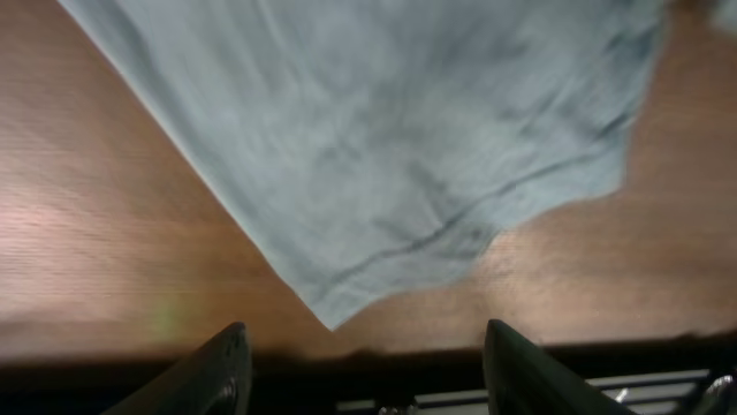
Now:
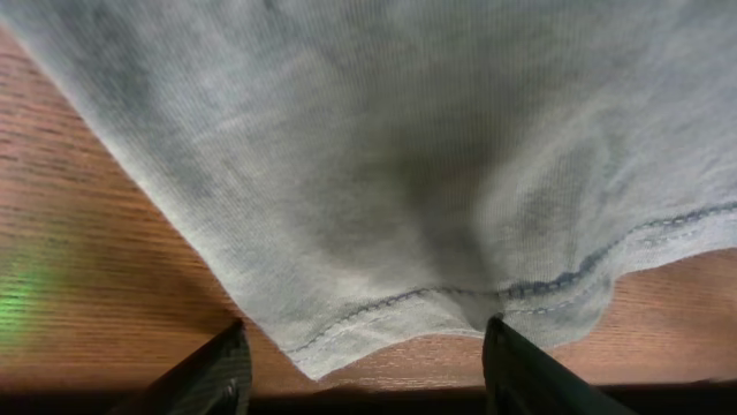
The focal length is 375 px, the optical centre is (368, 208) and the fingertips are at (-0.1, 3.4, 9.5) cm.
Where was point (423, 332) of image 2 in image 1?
[386, 289]
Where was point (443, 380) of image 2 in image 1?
[435, 340]
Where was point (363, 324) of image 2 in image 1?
[350, 285]
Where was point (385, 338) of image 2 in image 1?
[366, 294]
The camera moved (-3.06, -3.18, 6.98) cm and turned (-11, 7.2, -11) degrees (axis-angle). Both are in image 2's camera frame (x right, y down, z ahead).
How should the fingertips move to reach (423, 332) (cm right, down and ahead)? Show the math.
Match in image 1: (386, 289)
Lens distortion: small
Corrected for the turn = (386, 289) rotated by (11, -7.2, 11) degrees = (330, 214)
Shift in y = 214 - 332 = -118 px
Pixels from centre = 214 - 208 = 6 px
Depth = (focal length * move down - pixels from centre * move ahead) / shift = (375 * (-3.18) - 6 * 6.98) / (-118) = (-1192.5 - 41.88) / (-118) = -1234.38 / (-118) = 10.5 cm
Right of the camera = (x - centre x) * depth / focal length = (423 - 368) * 10.5 / 375 = 1.5 cm
Down from the camera = (y - centre y) * depth / focal length = (332 - 208) * 10.5 / 375 = 3.5 cm
From the fingertips = (right, down, depth) - fingertips = (1.5, 3.5, 10.5) - (-0.1, 3.4, 9.5) = (1.6, 0.1, 1.0) cm
Between the fingers? maybe
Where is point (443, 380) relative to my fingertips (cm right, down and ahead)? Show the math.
Match in image 1: (435, 340)
Lens distortion: small
Corrected for the turn = (435, 340) rotated by (11, -7.2, 11) degrees = (367, 268)
Shift in y = 268 - 380 = -112 px
Pixels from centre = 268 - 208 = 60 px
Depth = (focal length * move down - pixels from centre * move ahead) / shift = (375 * (-3.18) - 60 * 6.98) / (-112) = (-1192.5 - 418.8) / (-112) = -1611.3 / (-112) = 14.4 cm
Right of the camera = (x - centre x) * depth / focal length = (443 - 368) * 14.4 / 375 = 2.9 cm
Down from the camera = (y - centre y) * depth / focal length = (380 - 208) * 14.4 / 375 = 6.6 cm
From the fingertips = (right, down, depth) - fingertips = (2.9, 6.6, 14.4) - (-0.1, 3.4, 9.5) = (3.0, 3.2, 4.9) cm
Between the fingers? no
